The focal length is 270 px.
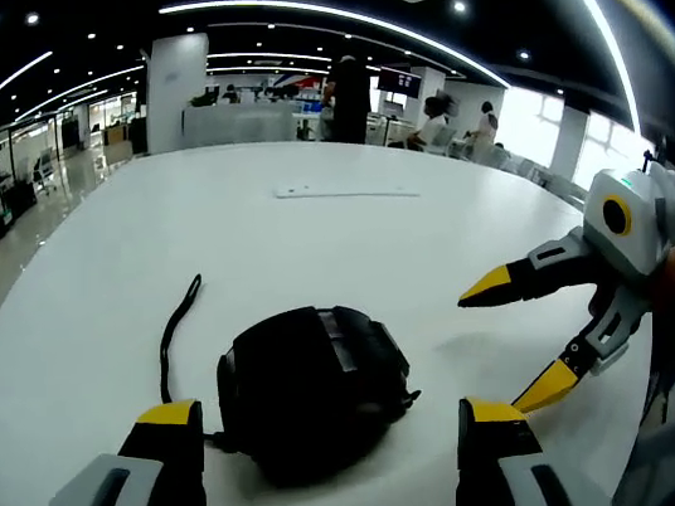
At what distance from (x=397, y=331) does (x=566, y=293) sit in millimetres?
313

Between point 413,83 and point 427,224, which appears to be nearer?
point 427,224

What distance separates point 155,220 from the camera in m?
0.331

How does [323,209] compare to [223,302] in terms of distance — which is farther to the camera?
[323,209]

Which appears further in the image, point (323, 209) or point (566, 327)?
point (323, 209)

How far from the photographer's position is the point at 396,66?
5.411 m

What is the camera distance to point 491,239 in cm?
41.2

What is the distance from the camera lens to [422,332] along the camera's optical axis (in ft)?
0.704

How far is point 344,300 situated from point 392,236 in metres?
0.155

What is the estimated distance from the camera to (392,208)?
452 millimetres

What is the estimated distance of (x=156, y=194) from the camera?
419mm

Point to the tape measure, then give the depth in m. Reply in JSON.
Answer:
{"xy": [315, 388], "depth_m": 0.074}

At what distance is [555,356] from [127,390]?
38.2cm

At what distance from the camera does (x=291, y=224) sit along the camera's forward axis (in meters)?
0.354

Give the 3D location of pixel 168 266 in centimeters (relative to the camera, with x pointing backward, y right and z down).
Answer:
(-24.9, -18.4, 1.1)

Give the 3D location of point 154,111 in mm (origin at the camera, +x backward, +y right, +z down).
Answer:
(-3474, -3269, -2606)

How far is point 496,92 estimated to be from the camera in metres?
4.454

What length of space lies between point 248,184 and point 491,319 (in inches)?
17.83
